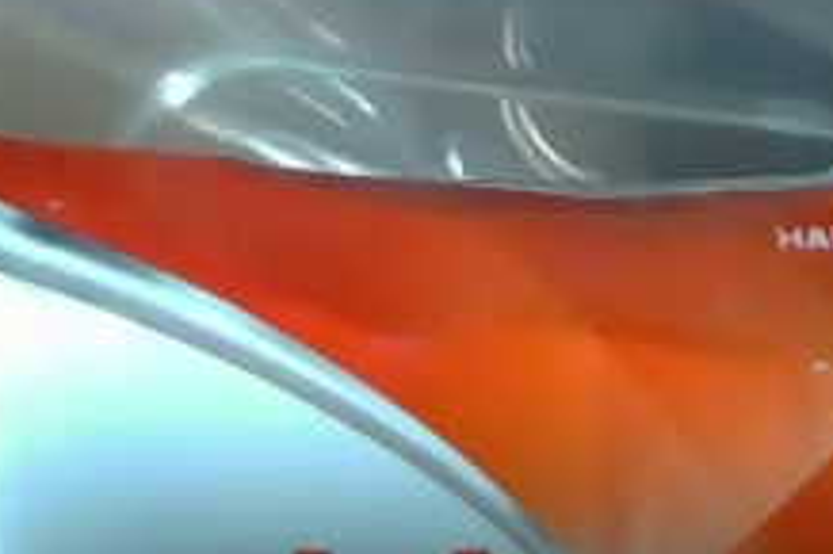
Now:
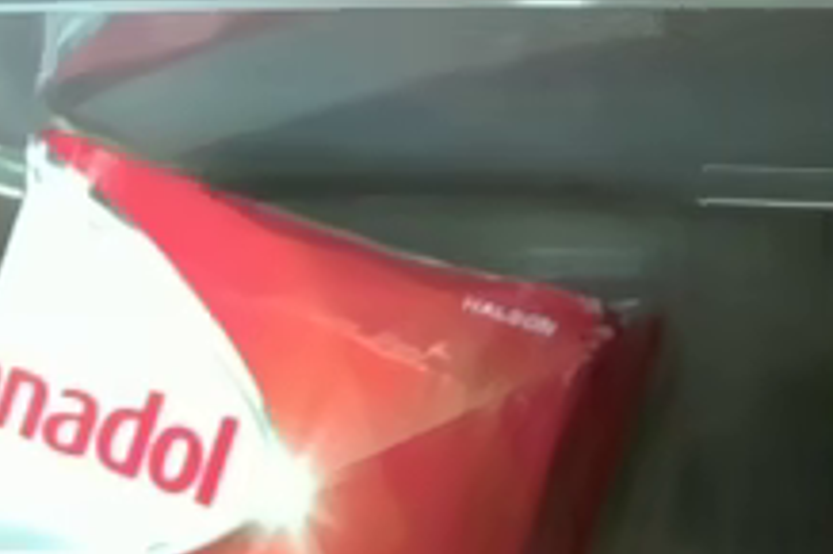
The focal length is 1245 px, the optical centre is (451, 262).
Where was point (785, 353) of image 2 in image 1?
out of view
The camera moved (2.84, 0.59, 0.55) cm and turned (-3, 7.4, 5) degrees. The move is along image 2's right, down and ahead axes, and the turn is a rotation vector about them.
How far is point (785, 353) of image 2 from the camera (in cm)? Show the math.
In image 1: out of view, so can't triangulate
Depth by eye ≈ 14.4 cm
